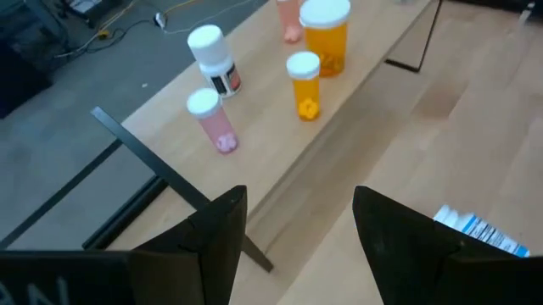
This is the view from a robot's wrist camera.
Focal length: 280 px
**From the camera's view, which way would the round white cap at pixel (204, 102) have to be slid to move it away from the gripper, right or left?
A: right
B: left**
B

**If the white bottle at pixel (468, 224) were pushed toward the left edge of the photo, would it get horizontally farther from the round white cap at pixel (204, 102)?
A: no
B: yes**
A

